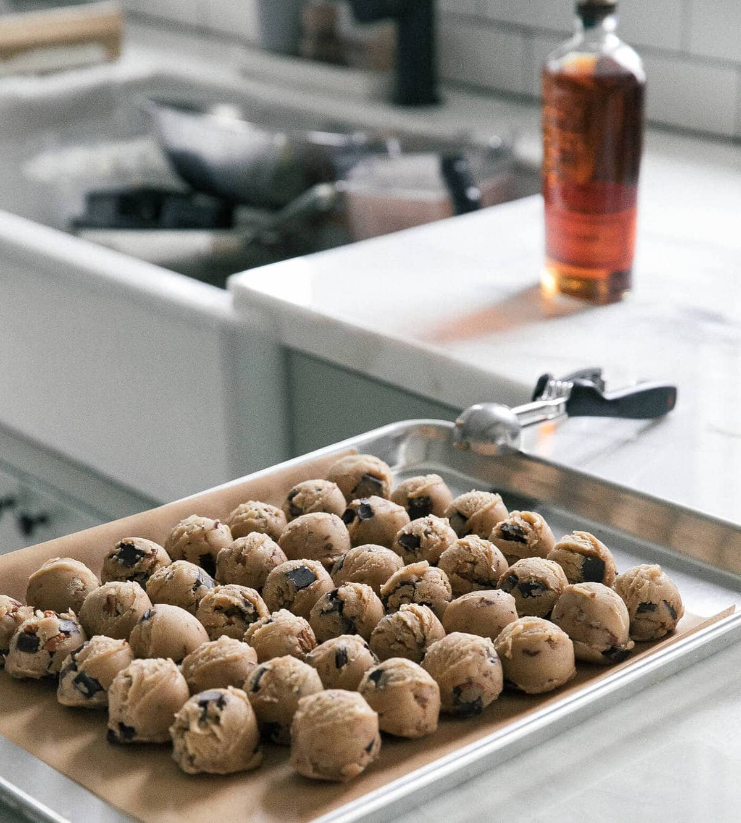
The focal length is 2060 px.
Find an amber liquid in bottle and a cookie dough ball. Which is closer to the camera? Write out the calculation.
Amber liquid in bottle: pixel (591, 173), depth ~ 152.9 cm
Cookie dough ball: pixel (334, 736), depth ~ 94.6 cm
Depths: 94.6 < 152.9
Closer to the camera: cookie dough ball
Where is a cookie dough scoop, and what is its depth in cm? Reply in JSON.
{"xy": [216, 733], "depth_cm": 95.7}
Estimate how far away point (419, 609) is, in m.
1.053
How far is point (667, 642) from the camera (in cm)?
107.6
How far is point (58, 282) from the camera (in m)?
1.802
